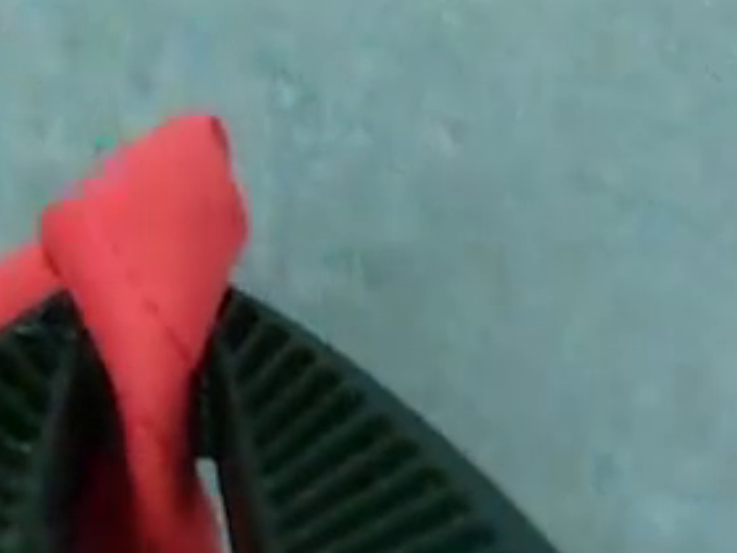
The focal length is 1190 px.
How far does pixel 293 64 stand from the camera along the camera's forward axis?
0.31m

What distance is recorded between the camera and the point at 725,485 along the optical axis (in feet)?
0.97

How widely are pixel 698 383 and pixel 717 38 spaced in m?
0.12

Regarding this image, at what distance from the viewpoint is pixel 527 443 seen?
0.28 meters

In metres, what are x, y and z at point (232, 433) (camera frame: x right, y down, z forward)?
(-0.013, 0.015, 0.116)

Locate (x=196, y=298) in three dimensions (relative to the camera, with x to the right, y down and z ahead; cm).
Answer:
(-1.9, 0.3, 13.1)

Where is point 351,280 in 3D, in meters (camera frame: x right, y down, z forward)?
(-0.004, 0.001, 0.289)

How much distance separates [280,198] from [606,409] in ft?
0.30

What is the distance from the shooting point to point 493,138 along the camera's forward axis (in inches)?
12.69

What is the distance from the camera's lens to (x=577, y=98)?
0.34 meters

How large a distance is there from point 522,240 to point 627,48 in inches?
3.15

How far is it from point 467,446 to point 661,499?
0.05m

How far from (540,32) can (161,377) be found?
0.24 meters

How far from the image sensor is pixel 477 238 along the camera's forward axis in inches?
12.04

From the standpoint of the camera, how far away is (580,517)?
0.917 feet

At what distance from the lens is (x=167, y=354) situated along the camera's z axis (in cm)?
12.7

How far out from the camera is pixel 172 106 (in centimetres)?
29.5

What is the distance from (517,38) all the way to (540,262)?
0.236ft
